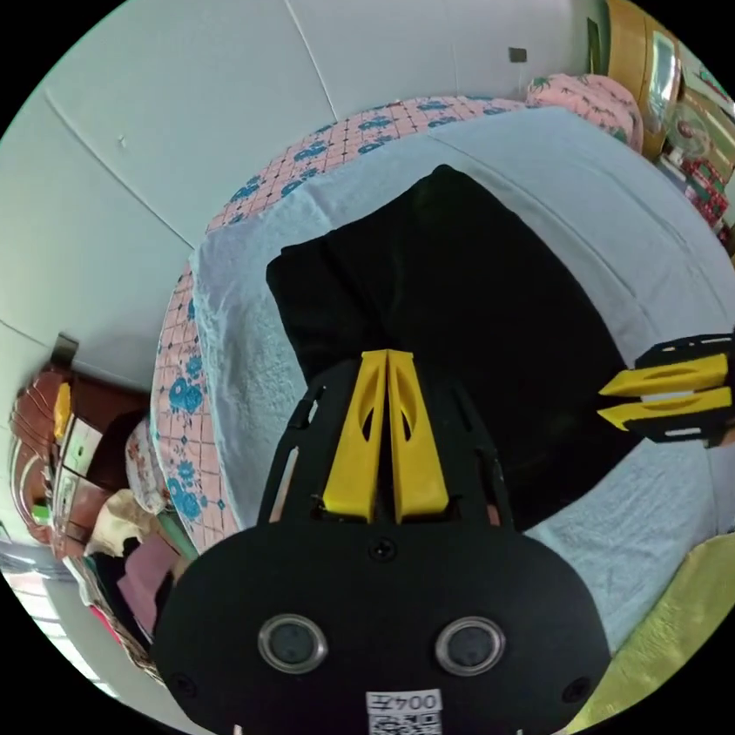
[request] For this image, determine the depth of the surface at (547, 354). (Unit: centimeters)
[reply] It's about 21.0 centimeters away.
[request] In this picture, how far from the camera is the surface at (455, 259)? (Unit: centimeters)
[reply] Roughly 25.6 centimeters from the viewpoint.
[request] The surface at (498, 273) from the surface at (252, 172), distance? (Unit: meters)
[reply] Around 0.732 meters, point to point.
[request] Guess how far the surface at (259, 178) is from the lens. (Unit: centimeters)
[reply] 51.1 centimeters from the camera.
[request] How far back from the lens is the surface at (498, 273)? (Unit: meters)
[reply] That's 0.240 meters.
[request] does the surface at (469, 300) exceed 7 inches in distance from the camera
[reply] Yep
